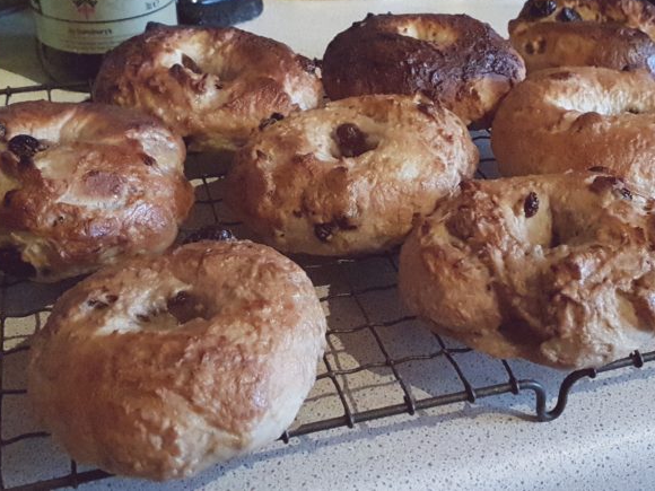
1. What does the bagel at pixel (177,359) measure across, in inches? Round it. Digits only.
4
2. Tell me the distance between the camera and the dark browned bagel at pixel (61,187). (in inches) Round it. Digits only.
18
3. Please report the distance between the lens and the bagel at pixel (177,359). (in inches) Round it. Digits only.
15
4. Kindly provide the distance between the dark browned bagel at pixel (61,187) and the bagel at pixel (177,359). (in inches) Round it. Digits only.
4
